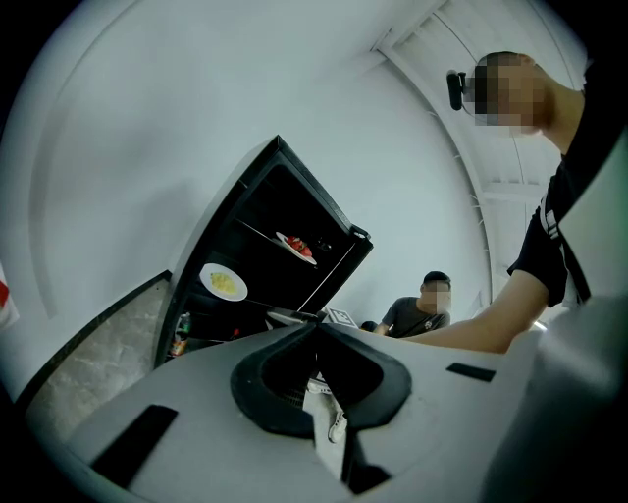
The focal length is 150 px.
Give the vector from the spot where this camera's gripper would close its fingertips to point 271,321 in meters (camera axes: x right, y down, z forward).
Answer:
(-0.100, 0.095, 0.175)

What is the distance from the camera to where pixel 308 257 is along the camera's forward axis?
435 millimetres

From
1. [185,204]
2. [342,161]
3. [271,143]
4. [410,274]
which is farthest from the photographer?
[410,274]

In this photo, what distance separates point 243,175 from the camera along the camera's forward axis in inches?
9.04

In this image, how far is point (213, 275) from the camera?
36.9 cm

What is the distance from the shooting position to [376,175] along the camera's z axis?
41.22 inches

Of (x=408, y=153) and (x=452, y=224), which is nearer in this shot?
(x=408, y=153)

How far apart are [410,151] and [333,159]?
30.78 inches

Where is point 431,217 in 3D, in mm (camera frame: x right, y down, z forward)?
(1198, -340, 1292)

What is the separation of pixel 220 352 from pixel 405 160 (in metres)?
1.56

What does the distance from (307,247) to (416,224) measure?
4.225 feet

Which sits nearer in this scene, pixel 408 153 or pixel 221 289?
pixel 221 289

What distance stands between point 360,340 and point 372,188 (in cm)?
120.0

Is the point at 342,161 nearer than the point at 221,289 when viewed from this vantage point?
No

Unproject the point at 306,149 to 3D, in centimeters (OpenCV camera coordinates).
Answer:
(-6.1, -67.9, 88.7)

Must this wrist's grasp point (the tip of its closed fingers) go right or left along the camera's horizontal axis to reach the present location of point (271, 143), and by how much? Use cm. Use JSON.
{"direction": "left", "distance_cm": 8.7}

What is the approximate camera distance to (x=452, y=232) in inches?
57.39

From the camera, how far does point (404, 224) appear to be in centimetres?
122.4

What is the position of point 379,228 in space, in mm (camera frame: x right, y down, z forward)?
(529, -183, 1170)

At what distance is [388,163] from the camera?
104.1 cm

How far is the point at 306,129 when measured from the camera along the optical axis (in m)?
0.84

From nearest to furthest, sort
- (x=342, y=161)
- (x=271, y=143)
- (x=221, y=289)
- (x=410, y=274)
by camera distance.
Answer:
(x=271, y=143) → (x=221, y=289) → (x=342, y=161) → (x=410, y=274)

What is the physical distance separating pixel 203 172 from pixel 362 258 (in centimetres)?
85.7

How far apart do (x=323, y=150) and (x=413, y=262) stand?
1.35 m

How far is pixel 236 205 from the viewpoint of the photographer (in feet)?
0.80

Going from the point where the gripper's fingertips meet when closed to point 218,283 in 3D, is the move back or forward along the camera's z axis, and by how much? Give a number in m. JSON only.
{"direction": "forward", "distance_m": 0.255}

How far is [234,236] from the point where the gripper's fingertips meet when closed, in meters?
0.54
